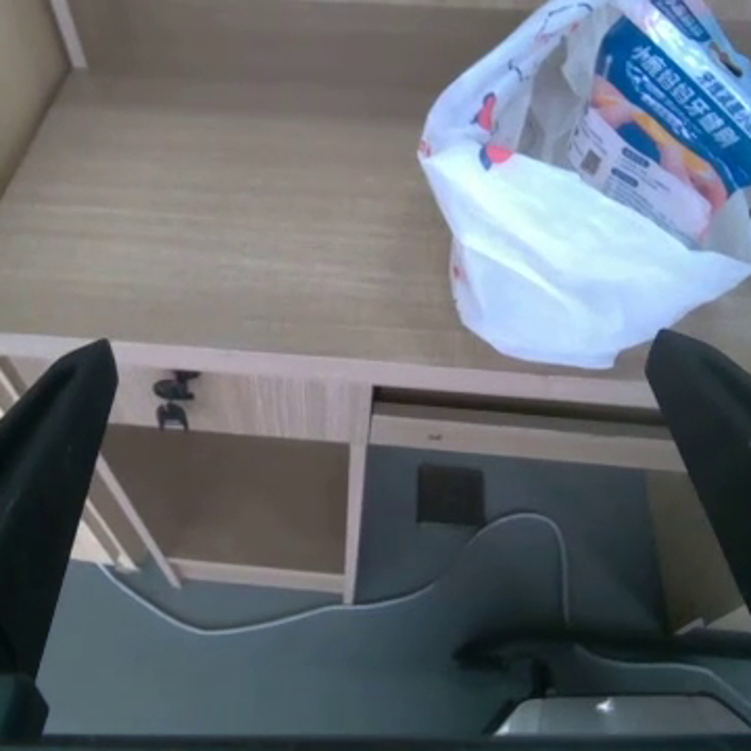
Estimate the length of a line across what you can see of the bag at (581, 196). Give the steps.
True size ≈ 21.8 cm
Edges: (457, 303), (742, 59)
Apparent size = sqrt((742 - 457)^2 + (303 - 59)^2) = 375 px
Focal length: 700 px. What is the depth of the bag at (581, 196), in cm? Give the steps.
Depth = focal length * true size / apparent size = 700 * 21.8 / 375 = 40.7 cm
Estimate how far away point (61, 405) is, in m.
0.107
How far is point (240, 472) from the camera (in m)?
1.076
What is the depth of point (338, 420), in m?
0.578
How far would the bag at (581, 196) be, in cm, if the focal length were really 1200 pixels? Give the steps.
Depth = focal length * true size / apparent size = 1200 * 21.8 / 375 = 69.8 cm
